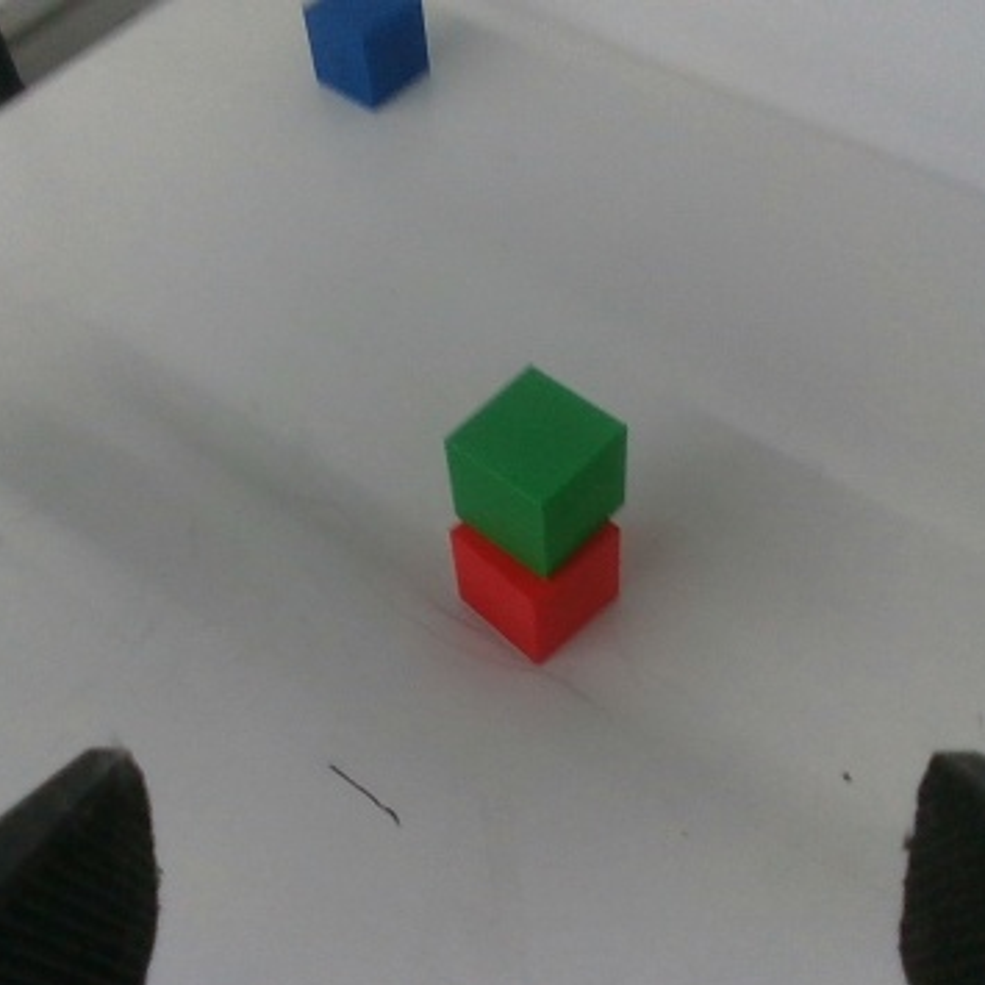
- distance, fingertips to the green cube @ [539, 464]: 13 inches
